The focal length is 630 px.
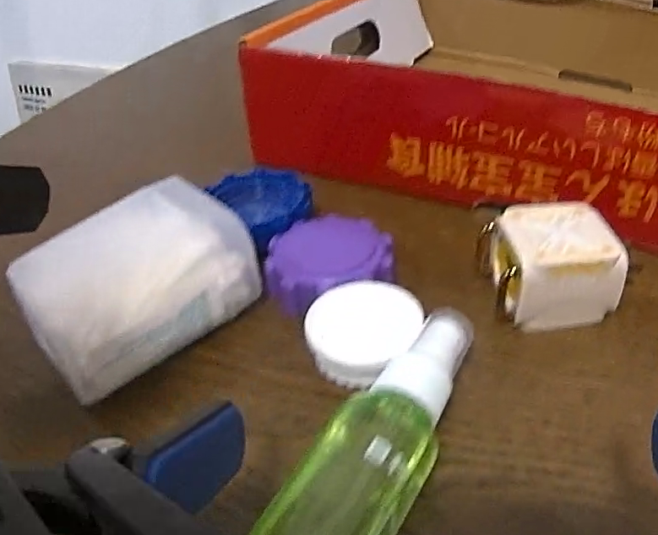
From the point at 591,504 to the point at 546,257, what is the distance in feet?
0.299

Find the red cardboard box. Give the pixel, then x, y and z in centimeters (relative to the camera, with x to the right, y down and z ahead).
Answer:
(568,173), at (10.7, -4.3, 26.6)

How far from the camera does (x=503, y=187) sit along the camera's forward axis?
0.288m

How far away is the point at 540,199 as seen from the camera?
0.281 meters

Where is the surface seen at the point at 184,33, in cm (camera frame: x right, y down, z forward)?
(-23.3, -35.3, 90.6)

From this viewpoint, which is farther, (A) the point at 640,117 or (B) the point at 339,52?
(B) the point at 339,52

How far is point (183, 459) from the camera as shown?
0.362 ft

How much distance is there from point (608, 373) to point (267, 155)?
22.1 cm

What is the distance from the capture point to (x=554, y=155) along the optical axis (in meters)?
0.264

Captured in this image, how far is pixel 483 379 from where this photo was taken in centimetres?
21.8

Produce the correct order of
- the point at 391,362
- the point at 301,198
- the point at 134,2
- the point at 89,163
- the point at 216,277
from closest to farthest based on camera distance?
the point at 391,362 < the point at 216,277 < the point at 301,198 < the point at 89,163 < the point at 134,2

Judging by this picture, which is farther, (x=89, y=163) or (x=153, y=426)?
(x=89, y=163)

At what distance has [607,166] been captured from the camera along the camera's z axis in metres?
0.253

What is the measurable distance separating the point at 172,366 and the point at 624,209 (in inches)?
8.11

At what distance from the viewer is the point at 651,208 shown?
25.4 centimetres

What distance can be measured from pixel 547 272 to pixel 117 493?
0.178 meters

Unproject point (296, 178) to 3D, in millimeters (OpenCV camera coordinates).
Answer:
(-16, -42, 298)

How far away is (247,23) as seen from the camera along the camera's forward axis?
0.624 metres
